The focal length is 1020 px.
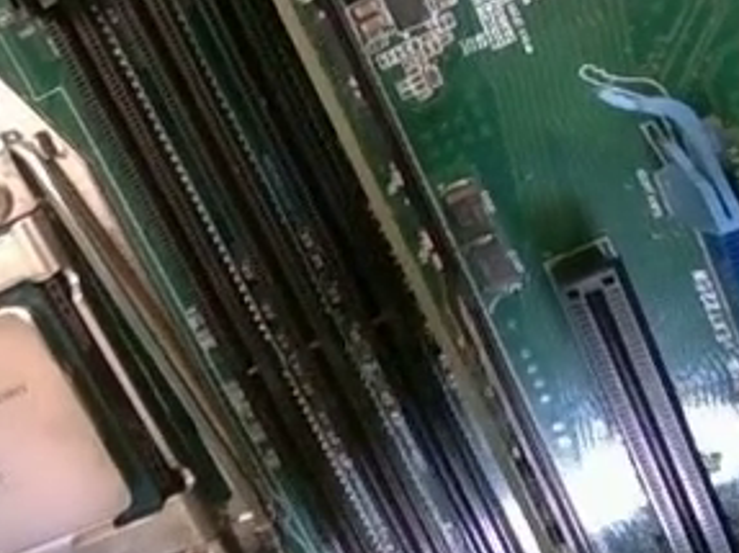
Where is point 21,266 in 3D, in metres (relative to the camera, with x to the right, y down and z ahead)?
(-0.051, -0.002, 0.143)

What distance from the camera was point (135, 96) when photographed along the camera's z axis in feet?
0.46

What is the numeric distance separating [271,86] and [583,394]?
0.07 m

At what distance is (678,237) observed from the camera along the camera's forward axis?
5.94 inches

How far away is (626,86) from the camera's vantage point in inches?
5.69

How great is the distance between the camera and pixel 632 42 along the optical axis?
142 mm

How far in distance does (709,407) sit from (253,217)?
7.3 cm

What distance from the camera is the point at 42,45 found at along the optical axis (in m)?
0.14

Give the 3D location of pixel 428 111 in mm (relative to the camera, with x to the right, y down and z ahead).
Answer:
(8, -23, 145)

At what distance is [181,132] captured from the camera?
0.466 ft

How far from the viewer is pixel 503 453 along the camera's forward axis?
0.16 metres

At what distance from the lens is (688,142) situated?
134mm

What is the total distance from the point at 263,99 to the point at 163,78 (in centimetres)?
1.4

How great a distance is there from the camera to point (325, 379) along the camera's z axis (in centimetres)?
15.2

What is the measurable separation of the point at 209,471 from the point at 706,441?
0.07 meters

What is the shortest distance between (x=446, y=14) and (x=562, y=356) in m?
0.05

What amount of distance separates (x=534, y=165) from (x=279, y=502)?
6.6 centimetres

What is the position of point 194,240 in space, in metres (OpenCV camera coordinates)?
(-0.025, -0.005, 0.145)
